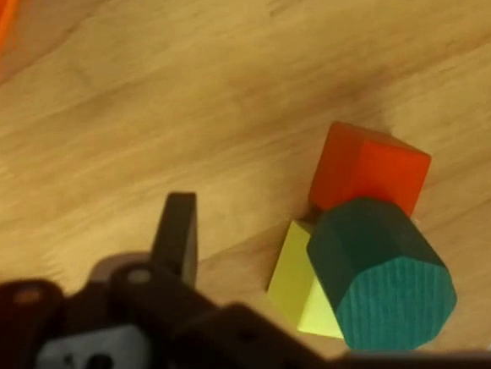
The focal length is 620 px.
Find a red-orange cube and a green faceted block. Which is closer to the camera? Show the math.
Red-orange cube: at (372, 167), depth: about 21.8 cm
Green faceted block: at (379, 267), depth: about 18.4 cm
Compare the depths: 18.4 < 21.8
Closer to the camera: green faceted block
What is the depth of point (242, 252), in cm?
25.1
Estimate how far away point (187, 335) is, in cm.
9.2
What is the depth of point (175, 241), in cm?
12.9
